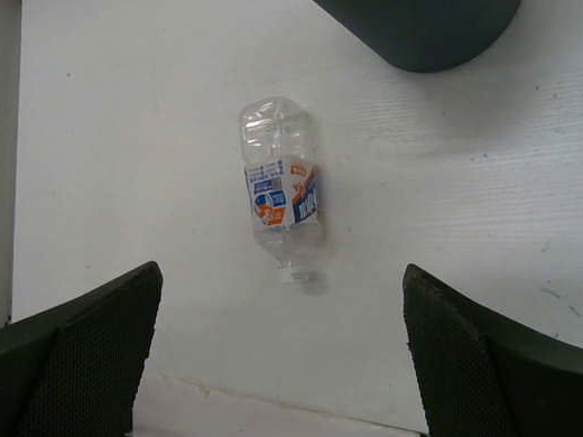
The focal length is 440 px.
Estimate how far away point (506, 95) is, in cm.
40.3
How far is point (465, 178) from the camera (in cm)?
41.7
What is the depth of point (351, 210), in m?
0.475
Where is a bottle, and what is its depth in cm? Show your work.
Location: (278, 143)
Opposite edges: (273, 98), (292, 281)
Size in pixels = sqrt((292 - 273)^2 + (281 - 98)^2) = 184 px
Actual size: about 20.5 cm
Depth = focal length * actual size / size in pixels = 440 * 20.5 / 184 = 49.0 cm
